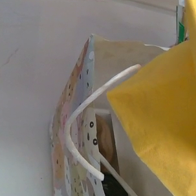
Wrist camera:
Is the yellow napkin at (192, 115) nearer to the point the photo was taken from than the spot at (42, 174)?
yes
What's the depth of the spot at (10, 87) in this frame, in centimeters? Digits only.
49.7
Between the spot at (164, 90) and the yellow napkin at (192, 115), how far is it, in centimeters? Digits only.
2.8
